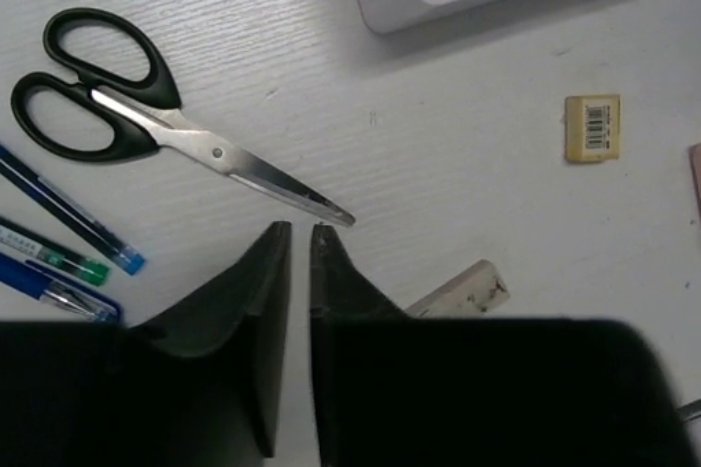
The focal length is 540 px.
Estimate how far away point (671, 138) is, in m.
0.28
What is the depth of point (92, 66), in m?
0.23
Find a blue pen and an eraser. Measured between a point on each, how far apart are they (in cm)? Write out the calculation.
Blue pen: pixel (33, 279), depth: about 23.1 cm
Eraser: pixel (591, 114), depth: about 26.1 cm
Gap across the image: about 26.7 cm
Depth gap = 26.1 - 23.1 = 3.0 cm
Straight-line distance = sqrt(gap across the image^2 + depth gap^2) = sqrt(26.7^2 + 3.0^2) = 26.9 cm
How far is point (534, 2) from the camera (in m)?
0.26
